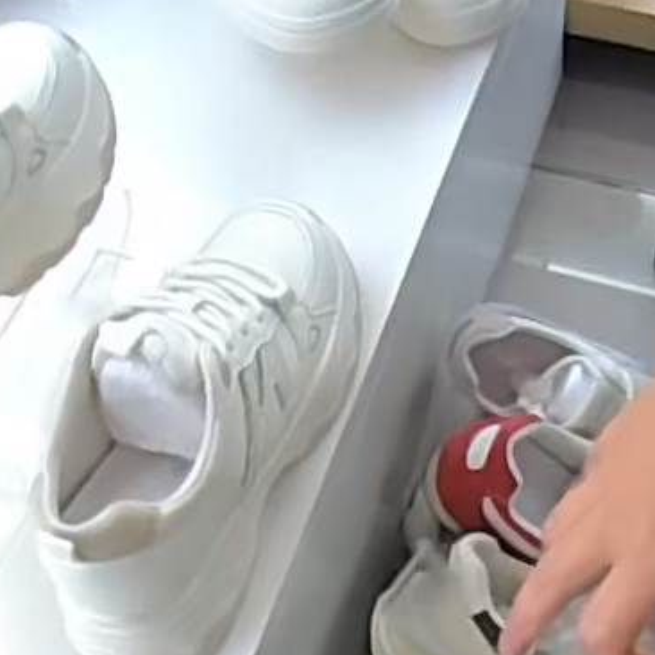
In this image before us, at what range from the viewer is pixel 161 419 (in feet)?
1.62

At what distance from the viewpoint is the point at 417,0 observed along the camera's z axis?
2.159 feet

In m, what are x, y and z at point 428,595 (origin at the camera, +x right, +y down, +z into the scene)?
(0.056, 0.144, 0.631)

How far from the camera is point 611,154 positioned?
97.7 cm

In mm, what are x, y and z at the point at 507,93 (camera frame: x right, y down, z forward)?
(152, -198, 950)

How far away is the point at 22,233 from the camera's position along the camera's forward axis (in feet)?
1.64

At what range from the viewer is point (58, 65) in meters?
0.51

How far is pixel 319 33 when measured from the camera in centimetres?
62.0

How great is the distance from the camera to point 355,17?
2.019ft

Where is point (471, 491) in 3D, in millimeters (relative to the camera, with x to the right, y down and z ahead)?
(83, 93, 660)

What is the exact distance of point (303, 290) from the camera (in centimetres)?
55.4

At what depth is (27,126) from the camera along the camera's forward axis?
0.49 metres
